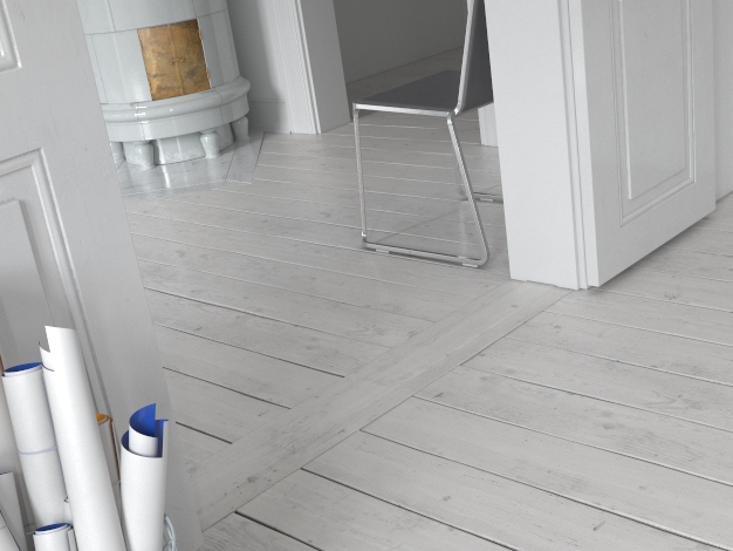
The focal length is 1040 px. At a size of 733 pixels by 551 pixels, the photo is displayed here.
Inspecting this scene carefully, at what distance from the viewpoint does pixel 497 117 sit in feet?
8.91

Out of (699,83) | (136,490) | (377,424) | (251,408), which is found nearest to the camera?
(136,490)

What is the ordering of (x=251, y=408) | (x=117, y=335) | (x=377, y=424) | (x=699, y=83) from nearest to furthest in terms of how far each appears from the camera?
(x=117, y=335)
(x=377, y=424)
(x=251, y=408)
(x=699, y=83)

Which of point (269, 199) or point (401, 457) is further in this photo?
point (269, 199)

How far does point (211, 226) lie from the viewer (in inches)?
149

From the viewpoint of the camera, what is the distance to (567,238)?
2695mm

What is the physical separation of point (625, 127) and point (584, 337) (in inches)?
22.9

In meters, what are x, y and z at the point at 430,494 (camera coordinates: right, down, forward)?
(0.12, 0.40, 1.91)

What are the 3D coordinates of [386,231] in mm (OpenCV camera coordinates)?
(68, -144, 3435)

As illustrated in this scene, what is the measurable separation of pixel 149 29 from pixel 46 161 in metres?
3.27

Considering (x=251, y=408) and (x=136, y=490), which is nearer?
(x=136, y=490)

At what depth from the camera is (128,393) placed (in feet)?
5.37

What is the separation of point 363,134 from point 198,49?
2.76 feet

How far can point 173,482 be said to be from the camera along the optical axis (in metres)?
1.74

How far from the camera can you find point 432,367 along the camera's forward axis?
241 centimetres

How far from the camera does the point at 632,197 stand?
2.73 m

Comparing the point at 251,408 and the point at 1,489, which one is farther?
the point at 251,408

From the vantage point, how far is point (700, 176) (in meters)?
3.00

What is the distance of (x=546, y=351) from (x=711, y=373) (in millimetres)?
381

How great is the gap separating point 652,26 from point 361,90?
3391 mm

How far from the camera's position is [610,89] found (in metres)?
2.57

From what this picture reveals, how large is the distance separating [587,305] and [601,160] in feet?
1.20

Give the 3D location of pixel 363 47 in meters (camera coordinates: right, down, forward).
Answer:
(-0.02, -1.38, 6.34)
